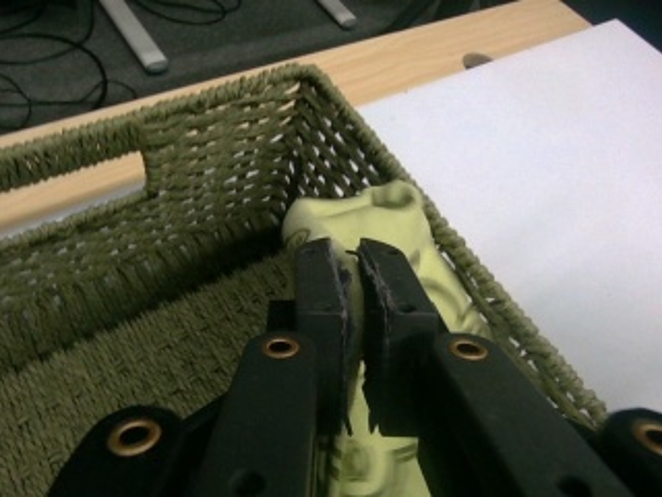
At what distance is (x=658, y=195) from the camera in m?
0.441

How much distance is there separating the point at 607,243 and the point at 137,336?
0.373 meters

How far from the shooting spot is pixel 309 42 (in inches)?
60.35

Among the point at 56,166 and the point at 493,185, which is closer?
the point at 56,166

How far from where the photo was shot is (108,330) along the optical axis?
0.795 feet

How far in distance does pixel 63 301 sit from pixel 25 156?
0.351 feet

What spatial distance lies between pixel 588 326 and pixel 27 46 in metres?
1.514

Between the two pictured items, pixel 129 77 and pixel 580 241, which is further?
pixel 129 77

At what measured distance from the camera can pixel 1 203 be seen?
0.281m

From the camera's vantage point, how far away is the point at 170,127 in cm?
19.7

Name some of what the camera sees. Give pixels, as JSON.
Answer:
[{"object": "cloth", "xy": [385, 214]}]

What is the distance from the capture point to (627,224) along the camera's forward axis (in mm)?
408

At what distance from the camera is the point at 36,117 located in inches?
43.94

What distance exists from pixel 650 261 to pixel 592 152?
0.122 metres

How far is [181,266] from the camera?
0.895ft

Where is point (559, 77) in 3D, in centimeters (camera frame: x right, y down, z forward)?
(25.1, -18.8, 50.7)

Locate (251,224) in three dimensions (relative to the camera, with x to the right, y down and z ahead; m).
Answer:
(-0.054, -0.016, 0.301)
